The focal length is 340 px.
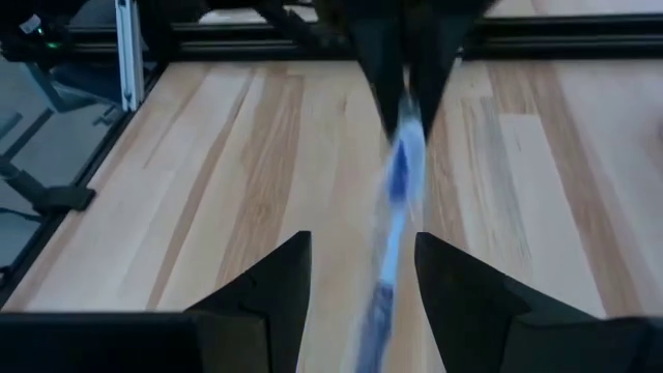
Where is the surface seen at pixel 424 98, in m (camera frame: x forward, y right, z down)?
(0.124, 0.034, -0.033)

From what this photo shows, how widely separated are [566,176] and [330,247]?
0.781 feet

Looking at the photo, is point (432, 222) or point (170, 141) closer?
point (432, 222)

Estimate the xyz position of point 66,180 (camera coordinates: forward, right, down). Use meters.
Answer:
(0.376, -0.300, -0.008)

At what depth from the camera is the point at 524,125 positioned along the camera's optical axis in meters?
0.368

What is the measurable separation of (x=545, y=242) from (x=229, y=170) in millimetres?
313

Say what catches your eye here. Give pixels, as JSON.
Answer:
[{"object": "toothbrush", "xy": [396, 208]}]

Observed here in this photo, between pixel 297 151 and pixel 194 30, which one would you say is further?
pixel 194 30

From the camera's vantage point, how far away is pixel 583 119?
1.198 feet

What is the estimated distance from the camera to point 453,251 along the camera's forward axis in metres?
0.089

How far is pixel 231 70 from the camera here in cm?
47.9

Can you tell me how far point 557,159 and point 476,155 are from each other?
0.080m

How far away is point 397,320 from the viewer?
259mm

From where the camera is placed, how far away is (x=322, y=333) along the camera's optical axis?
0.846 ft

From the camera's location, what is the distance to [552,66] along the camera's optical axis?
1.389 ft

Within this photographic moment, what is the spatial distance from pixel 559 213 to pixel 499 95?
0.547 feet

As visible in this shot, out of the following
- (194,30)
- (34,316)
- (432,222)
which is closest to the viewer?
(34,316)

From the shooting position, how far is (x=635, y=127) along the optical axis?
35.1cm
